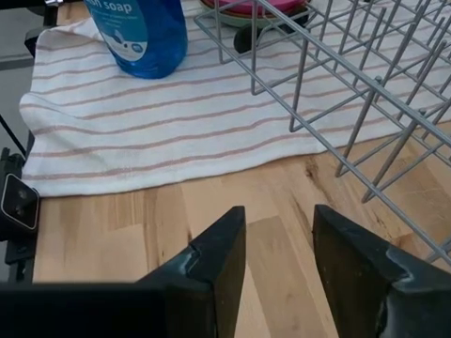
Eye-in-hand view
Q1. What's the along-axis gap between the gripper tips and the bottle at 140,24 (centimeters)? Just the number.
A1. 28.8

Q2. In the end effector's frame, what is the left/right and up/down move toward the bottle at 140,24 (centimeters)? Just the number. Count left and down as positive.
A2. +14.4, -8.7

